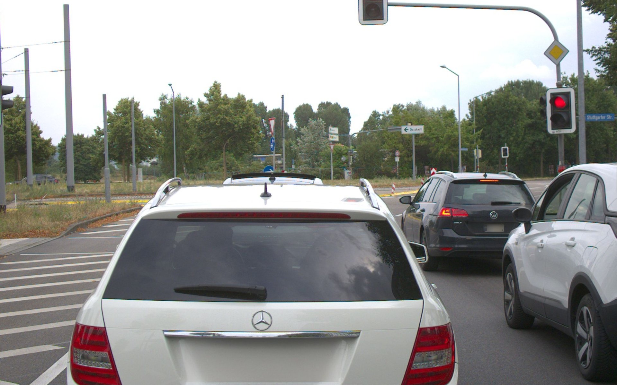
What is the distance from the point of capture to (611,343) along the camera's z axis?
24.6 feet

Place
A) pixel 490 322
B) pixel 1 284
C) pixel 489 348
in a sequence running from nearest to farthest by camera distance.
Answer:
pixel 489 348, pixel 490 322, pixel 1 284

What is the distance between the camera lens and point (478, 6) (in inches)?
952

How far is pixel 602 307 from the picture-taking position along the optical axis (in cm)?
776

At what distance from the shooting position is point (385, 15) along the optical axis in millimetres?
24113

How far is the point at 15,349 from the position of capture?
9180 mm

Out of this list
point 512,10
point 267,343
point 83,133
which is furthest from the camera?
point 83,133

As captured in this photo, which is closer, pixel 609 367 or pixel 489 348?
pixel 609 367

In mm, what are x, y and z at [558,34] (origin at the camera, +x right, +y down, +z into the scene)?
(5488, -3340, 23952)

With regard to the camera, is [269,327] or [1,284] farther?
[1,284]

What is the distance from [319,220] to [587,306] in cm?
416

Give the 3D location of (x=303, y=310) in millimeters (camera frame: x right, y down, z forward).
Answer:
(-12, 472, 4281)

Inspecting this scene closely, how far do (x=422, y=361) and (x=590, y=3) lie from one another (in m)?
27.4

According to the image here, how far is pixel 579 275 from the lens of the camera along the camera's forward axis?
26.9 ft

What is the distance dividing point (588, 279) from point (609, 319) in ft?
1.92

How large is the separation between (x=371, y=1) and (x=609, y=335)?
17.4 meters

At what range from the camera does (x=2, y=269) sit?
53.7ft

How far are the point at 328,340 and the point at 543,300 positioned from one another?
549cm

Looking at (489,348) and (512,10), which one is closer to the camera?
(489,348)

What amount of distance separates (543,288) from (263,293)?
18.0ft

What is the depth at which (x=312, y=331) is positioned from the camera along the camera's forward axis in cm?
428

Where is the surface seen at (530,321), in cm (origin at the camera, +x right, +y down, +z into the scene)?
(208, 122, 1021)

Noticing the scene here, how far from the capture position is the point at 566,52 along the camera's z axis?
23995 mm
